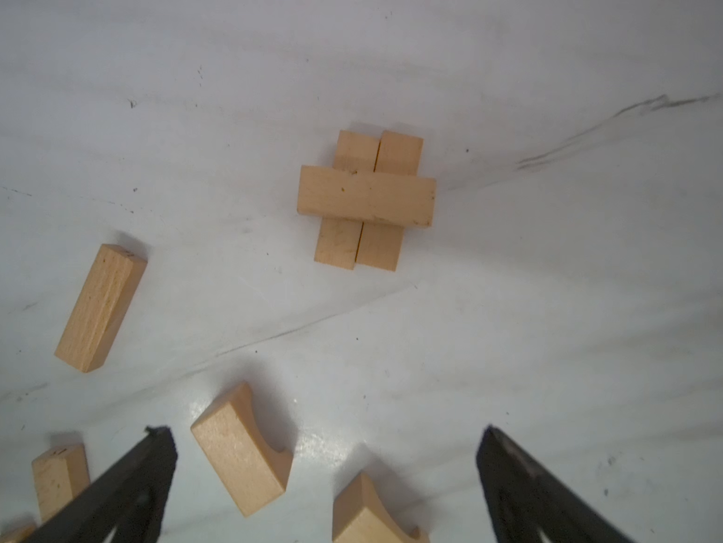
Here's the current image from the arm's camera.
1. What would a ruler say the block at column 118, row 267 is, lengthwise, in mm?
78 mm
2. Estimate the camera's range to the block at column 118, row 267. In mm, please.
197 mm
